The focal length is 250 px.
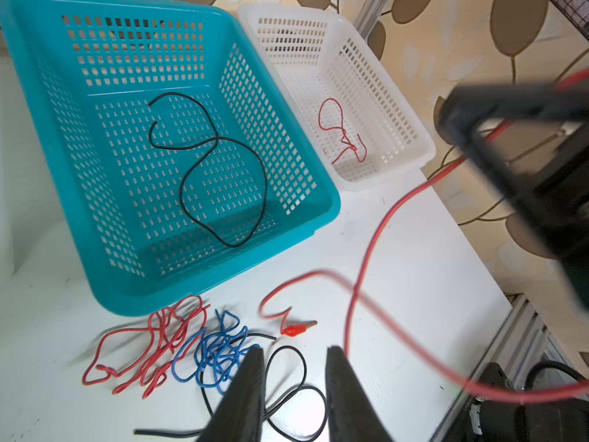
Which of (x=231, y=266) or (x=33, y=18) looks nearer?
(x=231, y=266)

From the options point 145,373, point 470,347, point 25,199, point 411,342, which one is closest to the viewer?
point 145,373

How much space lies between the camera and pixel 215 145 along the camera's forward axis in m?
0.39

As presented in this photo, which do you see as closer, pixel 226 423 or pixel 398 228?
pixel 226 423

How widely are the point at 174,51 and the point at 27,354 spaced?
387mm

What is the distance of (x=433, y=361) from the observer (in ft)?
1.29

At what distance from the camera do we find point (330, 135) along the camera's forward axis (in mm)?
505

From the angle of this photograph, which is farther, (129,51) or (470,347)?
(470,347)

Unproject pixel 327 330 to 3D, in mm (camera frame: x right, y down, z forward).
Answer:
(47, 146, 349)

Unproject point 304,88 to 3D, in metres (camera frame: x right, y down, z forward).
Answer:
(0.024, -0.268, 0.534)

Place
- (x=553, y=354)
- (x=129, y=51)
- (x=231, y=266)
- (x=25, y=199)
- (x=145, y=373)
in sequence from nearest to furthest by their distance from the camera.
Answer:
(x=231, y=266) < (x=145, y=373) < (x=25, y=199) < (x=129, y=51) < (x=553, y=354)

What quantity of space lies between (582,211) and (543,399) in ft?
1.13

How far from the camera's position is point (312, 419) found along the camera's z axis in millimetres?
299

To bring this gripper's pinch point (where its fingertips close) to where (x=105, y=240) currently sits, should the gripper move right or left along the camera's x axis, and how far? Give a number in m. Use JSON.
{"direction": "left", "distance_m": 0.168}

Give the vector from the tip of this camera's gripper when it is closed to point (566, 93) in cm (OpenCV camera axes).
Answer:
(11.8, -10.2, 1.1)

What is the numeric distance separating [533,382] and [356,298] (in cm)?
38.6

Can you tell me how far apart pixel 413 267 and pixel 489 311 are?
0.19 m

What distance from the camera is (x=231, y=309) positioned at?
314mm

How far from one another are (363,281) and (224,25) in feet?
1.41

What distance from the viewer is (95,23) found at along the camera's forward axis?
0.993 ft

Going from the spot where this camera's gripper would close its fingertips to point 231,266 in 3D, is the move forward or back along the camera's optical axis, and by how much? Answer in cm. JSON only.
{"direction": "forward", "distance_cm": 13.6}

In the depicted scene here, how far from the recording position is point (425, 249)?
48.7 cm

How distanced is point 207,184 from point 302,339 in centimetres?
24.6

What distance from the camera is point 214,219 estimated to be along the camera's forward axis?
0.35 metres

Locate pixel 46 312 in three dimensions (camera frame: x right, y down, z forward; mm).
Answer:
(-249, 85, 249)

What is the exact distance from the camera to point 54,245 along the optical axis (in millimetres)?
272

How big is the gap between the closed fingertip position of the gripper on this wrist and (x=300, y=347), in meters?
0.26
